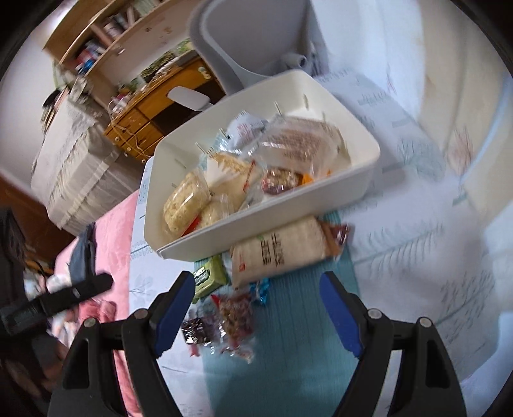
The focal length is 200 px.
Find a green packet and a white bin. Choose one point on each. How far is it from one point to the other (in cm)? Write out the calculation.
Green packet: pixel (208, 276), depth ~ 27.5 cm
White bin: pixel (256, 231), depth ~ 25.1 cm
Gap across the image ~ 9.8 cm
Depth gap = 27.5 - 25.1 = 2.4 cm
Straight-line distance = sqrt(gap across the image**2 + depth gap**2) = sqrt(9.8**2 + 2.4**2) = 10.1 cm
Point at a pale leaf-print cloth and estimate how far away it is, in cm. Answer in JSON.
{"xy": [417, 244], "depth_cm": 19.2}
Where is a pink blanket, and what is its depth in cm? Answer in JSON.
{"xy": [106, 244], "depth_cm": 72.0}
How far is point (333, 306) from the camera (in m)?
0.093
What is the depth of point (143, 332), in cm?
6.3
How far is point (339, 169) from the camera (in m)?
0.265
